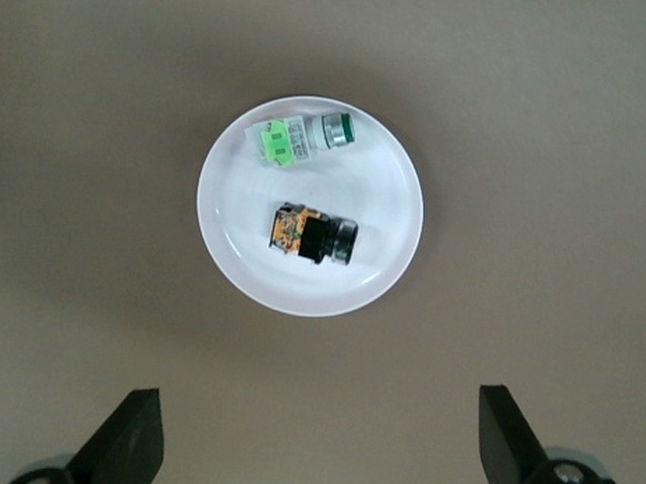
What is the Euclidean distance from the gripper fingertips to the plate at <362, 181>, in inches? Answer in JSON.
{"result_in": 11.4}

